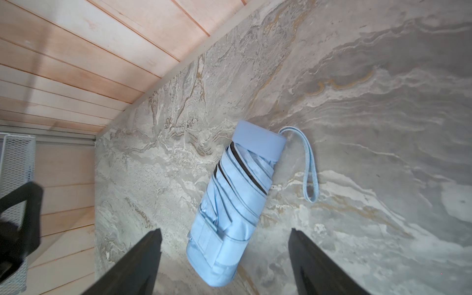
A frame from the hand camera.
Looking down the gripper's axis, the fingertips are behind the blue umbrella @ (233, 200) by 0.056 meters.
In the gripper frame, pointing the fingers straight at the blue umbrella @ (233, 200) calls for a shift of 0.006 meters to the right and 0.026 meters down.
